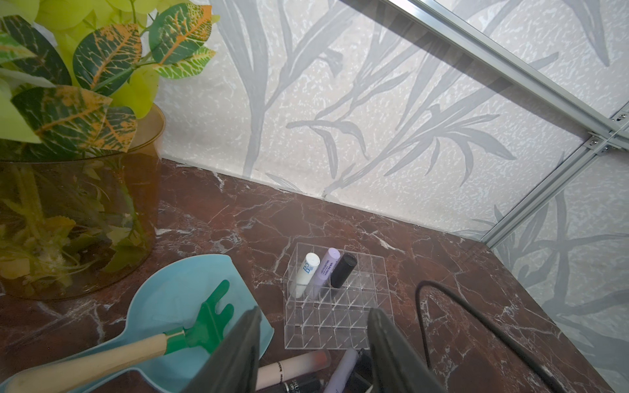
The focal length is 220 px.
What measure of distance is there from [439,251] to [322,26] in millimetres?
551

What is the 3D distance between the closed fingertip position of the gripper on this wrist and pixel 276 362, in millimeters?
194

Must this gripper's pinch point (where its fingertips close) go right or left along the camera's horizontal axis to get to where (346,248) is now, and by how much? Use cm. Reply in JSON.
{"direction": "right", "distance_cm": 6.6}

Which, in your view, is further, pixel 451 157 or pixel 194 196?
pixel 451 157

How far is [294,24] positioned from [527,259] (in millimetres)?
866

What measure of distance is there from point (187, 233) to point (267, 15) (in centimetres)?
35.7

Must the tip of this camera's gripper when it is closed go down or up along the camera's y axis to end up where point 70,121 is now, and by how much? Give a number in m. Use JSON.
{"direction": "up", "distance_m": 0.097}

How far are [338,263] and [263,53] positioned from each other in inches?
14.29

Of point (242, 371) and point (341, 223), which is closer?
point (242, 371)

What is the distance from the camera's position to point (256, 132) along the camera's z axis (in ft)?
1.560

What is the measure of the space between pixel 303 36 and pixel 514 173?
26.25 inches

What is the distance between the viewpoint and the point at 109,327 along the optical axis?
0.729 ft

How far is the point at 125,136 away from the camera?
6.25 inches

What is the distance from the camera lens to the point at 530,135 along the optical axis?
22.09 inches

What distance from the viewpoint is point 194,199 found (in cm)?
39.1

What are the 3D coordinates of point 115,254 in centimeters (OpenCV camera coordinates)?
(-21.8, 6.1, 24.2)

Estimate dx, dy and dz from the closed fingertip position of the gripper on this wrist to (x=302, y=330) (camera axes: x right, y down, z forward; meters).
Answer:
(-0.014, 0.115, 0.193)

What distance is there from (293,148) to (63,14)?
1.195 feet

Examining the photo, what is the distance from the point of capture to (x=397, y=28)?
401mm

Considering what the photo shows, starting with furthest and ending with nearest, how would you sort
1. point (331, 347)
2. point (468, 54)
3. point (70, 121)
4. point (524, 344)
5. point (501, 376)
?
point (524, 344) > point (468, 54) > point (501, 376) > point (331, 347) > point (70, 121)

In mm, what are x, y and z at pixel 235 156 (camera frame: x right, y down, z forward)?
(-177, -82, 500)

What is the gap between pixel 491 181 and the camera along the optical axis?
2.084ft

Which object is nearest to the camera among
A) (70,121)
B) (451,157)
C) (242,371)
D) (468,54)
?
(242,371)

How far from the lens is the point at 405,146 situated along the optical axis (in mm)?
540

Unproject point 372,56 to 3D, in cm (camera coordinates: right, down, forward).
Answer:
(11.4, -24.9, 42.2)

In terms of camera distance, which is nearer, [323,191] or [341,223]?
[341,223]

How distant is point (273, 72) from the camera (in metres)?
0.417
